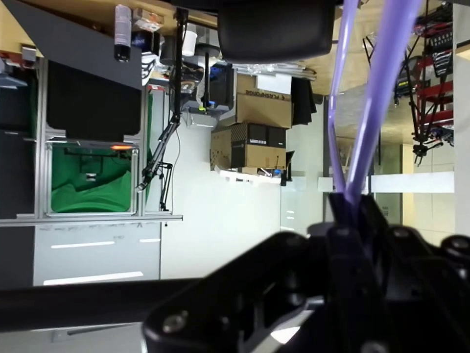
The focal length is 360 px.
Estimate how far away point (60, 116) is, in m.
2.065
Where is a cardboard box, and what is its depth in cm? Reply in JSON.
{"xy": [247, 142], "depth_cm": 362.2}
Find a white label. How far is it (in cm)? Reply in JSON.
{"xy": [125, 40], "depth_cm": 121.1}
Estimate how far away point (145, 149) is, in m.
2.545
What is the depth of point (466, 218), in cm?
224.2
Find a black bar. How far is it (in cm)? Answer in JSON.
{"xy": [71, 305], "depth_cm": 18.2}
